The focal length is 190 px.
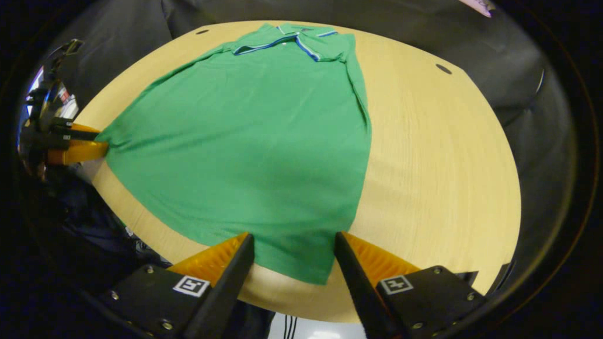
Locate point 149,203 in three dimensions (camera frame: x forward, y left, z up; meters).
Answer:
(0.148, 0.160, -0.044)

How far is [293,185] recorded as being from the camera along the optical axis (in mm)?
165

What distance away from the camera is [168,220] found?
142 millimetres

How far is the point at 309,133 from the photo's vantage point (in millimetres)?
195

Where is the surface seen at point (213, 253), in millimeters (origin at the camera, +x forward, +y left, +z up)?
(101, 56, -63)

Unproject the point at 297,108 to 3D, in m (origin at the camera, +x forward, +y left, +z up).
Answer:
(0.214, 0.004, 0.082)

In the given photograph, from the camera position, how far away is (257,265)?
5.11 inches

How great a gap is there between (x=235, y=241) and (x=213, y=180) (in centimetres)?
7.4

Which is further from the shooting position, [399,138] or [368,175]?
[399,138]

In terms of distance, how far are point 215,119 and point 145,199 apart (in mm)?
137

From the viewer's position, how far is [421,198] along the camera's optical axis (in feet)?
0.53

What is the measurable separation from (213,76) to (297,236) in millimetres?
298

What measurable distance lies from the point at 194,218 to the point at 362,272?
14.5 centimetres

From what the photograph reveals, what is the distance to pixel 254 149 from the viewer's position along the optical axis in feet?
0.60

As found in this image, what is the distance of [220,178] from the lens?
0.17 m

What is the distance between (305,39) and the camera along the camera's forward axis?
1.083 feet

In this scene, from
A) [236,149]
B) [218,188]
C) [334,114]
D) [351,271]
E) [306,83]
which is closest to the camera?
[351,271]

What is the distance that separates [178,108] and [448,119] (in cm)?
41.9

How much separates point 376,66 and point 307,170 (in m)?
0.29

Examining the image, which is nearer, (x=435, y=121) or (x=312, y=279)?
(x=312, y=279)

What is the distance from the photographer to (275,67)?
26.4cm

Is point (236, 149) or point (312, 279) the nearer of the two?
point (312, 279)

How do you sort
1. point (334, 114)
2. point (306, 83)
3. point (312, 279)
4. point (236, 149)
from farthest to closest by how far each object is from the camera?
point (306, 83) > point (334, 114) > point (236, 149) > point (312, 279)
